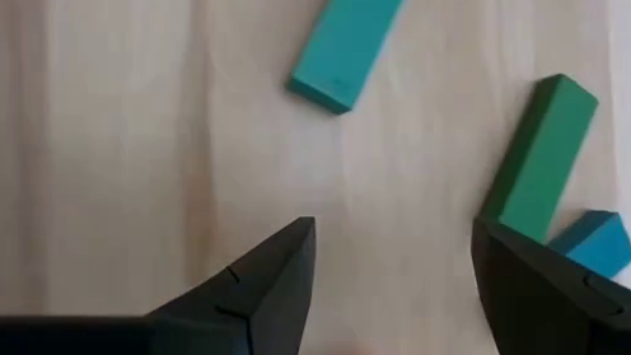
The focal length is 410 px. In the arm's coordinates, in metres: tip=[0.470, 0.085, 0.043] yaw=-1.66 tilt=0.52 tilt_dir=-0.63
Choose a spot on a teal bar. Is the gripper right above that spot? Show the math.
Teal bar: pixel (355, 18)
Going straight down, the gripper lands at: (348, 221)
Offset right in the picture ~ -0.002 m
Offset up in the picture ~ 0.071 m
Picture right, in the arm's axes = (cos(yaw), sin(yaw)) = (cos(-1.66), sin(-1.66)) = (-0.089, -0.996)
Picture up, in the arm's axes = (-sin(yaw), cos(yaw)) = (0.996, -0.089)
Move = offset right * picture right + offset up * picture up = -0.002 * (-0.089, -0.996) + 0.071 * (0.996, -0.089) = (0.071, -0.004) m
Goal = tip + move = (0.470, 0.085) + (0.071, -0.004) = (0.541, 0.081) m
Distance to move = sqrt(0.071**2 + (-0.004)**2) = 0.071 m
Lined up (within 0.02 m)? 0.071 >= 0.02, so no
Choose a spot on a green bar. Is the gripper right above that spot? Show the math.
Green bar: pixel (540, 158)
Going straight down, the gripper lands at: (348, 221)
Offset right in the picture ~ 0.079 m
Offset up in the picture ~ 0.025 m
Picture right, in the arm's axes = (cos(yaw), sin(yaw)) = (cos(-1.66), sin(-1.66)) = (-0.089, -0.996)
Picture up, in the arm's axes = (-sin(yaw), cos(yaw)) = (0.996, -0.089)
Move = offset right * picture right + offset up * picture up = 0.079 * (-0.089, -0.996) + 0.025 * (0.996, -0.089) = (0.018, -0.081) m
Goal = tip + move = (0.470, 0.085) + (0.018, -0.081) = (0.488, 0.004) m
Distance to move = sqrt(0.018**2 + (-0.081)**2) = 0.083 m
Lined up (within 0.02 m)? 0.083 >= 0.02, so no
